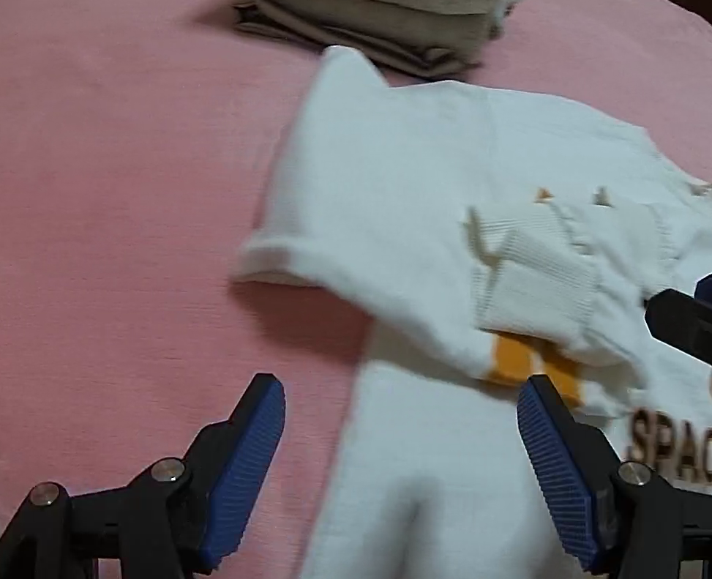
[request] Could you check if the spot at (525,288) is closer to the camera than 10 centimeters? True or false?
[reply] false
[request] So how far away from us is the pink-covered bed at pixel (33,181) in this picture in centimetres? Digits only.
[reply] 19.2
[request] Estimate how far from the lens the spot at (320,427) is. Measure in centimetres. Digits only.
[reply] 16.2
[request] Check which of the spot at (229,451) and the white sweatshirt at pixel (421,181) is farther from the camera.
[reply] white sweatshirt at pixel (421,181)
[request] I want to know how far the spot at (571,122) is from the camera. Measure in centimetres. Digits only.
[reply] 29.3
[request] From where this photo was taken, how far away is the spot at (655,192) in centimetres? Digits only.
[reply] 27.7
